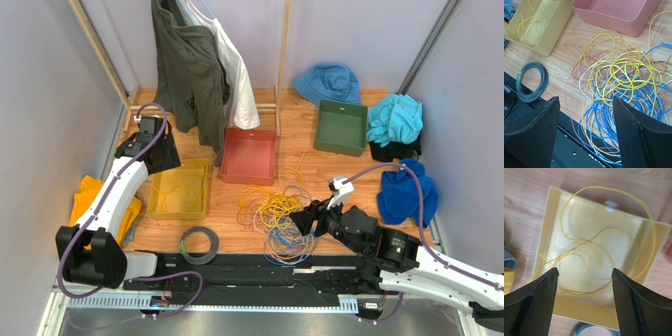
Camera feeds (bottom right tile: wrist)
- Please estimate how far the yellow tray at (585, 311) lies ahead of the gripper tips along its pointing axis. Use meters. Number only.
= 0.019
